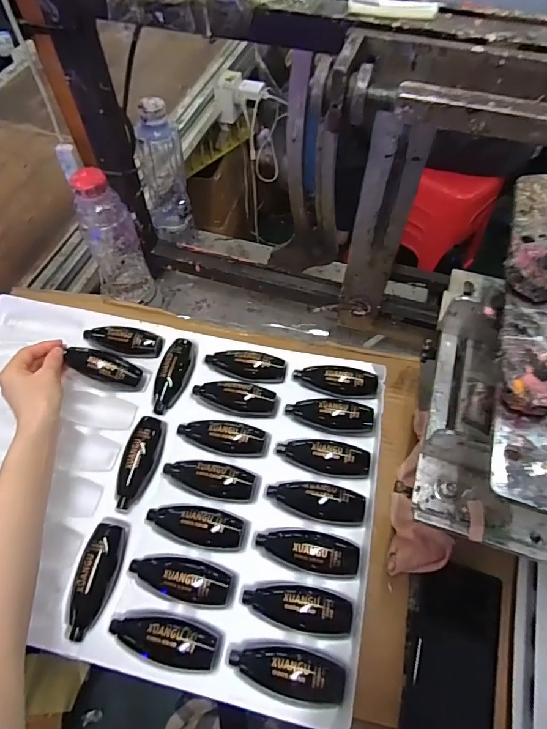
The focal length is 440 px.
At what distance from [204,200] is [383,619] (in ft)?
3.972

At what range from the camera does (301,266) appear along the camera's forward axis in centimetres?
63.8

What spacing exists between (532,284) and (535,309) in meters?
0.016

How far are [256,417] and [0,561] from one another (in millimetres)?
280

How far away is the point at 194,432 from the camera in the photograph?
546 millimetres

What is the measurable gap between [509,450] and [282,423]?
343 millimetres

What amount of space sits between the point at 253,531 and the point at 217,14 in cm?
46.6

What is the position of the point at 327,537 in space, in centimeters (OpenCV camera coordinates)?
(5.6, 17.9, 44.9)

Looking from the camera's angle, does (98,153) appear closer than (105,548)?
No

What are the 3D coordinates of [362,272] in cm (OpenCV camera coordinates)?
(10.4, -10.8, 50.9)

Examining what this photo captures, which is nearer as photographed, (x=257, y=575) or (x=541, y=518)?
(x=541, y=518)

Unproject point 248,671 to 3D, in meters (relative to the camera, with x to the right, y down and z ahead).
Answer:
(-0.023, 0.279, 0.396)

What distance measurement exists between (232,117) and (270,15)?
86.9 cm

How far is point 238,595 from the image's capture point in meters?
0.426

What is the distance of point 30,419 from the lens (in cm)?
43.7

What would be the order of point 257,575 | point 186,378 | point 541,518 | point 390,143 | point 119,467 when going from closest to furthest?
point 541,518
point 390,143
point 257,575
point 119,467
point 186,378

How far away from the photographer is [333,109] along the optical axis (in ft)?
1.032

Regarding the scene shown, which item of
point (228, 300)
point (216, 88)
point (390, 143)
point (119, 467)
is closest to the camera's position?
point (390, 143)

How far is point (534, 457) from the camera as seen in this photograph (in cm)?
18.7

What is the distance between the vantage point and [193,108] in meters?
1.027

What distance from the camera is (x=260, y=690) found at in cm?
39.0

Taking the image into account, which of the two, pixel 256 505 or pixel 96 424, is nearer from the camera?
pixel 256 505

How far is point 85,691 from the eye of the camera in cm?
113.6
